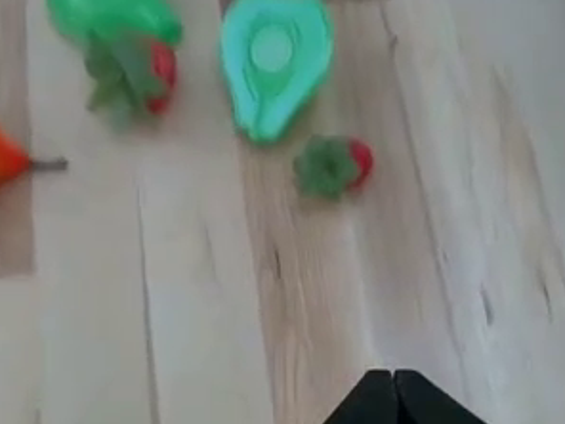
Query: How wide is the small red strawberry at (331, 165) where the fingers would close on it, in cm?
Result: I'd say 3.2 cm.
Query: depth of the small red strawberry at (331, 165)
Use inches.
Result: The depth is 10.1 in.
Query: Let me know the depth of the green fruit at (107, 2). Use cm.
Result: It's 25.9 cm away.
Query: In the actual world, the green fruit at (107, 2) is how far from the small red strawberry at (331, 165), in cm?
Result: The distance is about 11.6 cm.
